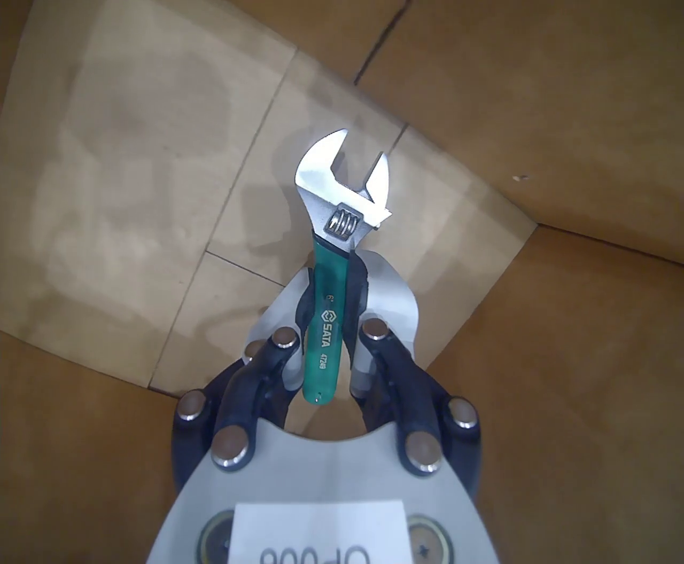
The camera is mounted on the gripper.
<question>Based on this photo, what's the distance between the surface at 320,134 and the adjustable wrench at 342,208 in millimetres? A rough figure will do. Answer in a sentence.</question>
<answer>It comes to 46 mm.</answer>
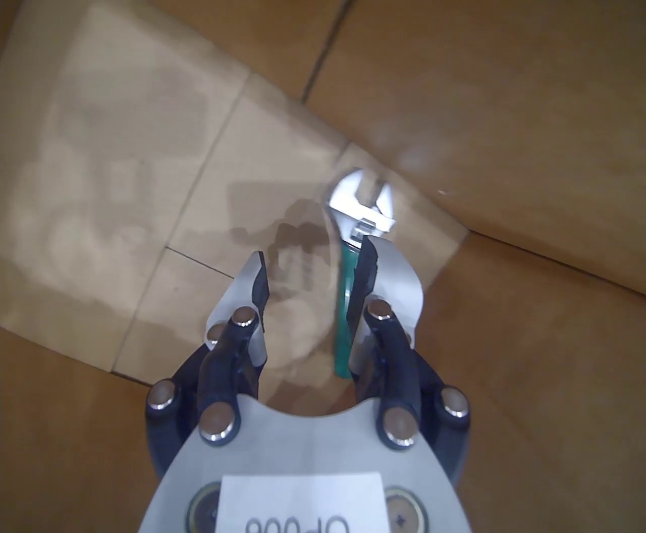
<question>Based on this photo, what's the distance between the wrench at 355,204 and the box floor at 125,151 in millimetres? A rough figure will do. Answer in a sentence.</question>
<answer>It comes to 128 mm.</answer>
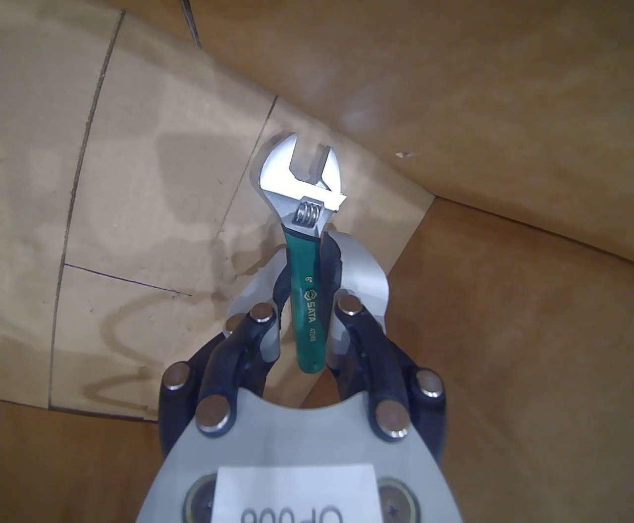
<question>Based on this photo, what's the distance between the surface at 117,46 and the wrench at 313,301 in millimetres? A rough figure will do. Answer in a sentence.</question>
<answer>It comes to 135 mm.</answer>
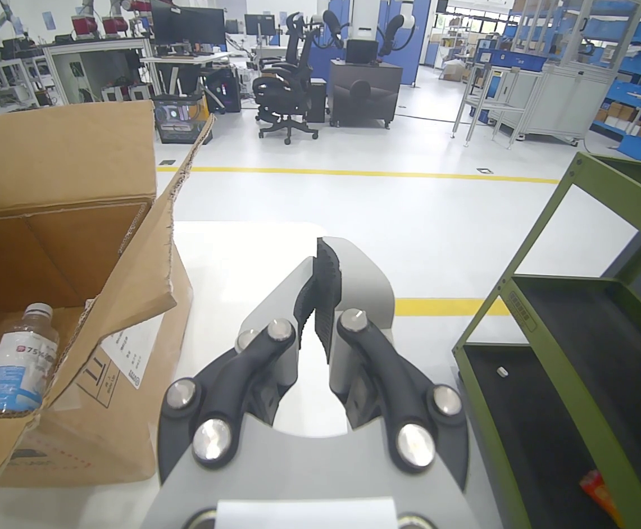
<question>Based on this photo, what's the distance between the box at 60,159 and the green cart at 560,321 in millimetres? A rough figure will do. Answer in a sentence.</question>
<answer>It comes to 938 mm.</answer>
